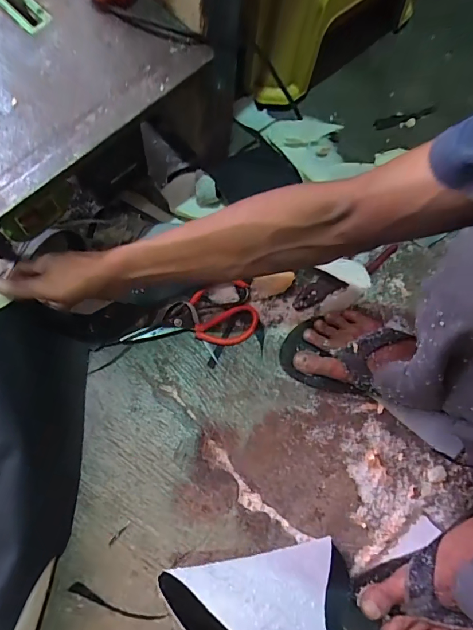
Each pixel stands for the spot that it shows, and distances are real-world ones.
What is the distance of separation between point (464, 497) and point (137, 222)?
62.8 cm

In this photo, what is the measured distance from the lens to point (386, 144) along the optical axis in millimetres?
739

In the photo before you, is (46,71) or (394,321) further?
(394,321)

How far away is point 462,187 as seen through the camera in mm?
272

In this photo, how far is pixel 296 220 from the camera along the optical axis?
385 mm

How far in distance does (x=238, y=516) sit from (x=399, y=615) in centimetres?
22.1

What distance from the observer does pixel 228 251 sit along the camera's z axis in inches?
15.98

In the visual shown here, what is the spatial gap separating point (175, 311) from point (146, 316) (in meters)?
0.050

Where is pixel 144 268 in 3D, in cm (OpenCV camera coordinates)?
(-10.0, -4.7, 41.3)

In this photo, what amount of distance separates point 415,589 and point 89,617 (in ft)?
1.330

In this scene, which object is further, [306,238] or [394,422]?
[394,422]

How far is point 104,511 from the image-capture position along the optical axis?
0.494 metres

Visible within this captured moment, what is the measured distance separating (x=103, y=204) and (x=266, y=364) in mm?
363

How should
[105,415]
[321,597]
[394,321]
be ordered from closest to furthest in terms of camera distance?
[321,597] < [105,415] < [394,321]

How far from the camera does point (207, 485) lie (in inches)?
20.59

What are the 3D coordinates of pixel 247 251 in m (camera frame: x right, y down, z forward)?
(0.008, -0.061, 0.406)

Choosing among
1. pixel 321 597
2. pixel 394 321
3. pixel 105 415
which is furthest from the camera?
pixel 394 321

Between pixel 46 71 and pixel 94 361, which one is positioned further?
pixel 94 361

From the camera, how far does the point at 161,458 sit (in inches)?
20.70

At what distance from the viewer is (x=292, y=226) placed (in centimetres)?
38.7

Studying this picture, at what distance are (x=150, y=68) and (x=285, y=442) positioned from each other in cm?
48.4

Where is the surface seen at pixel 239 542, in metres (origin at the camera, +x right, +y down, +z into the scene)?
(0.003, 0.308, 0.506)

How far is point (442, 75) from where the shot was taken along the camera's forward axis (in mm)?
810
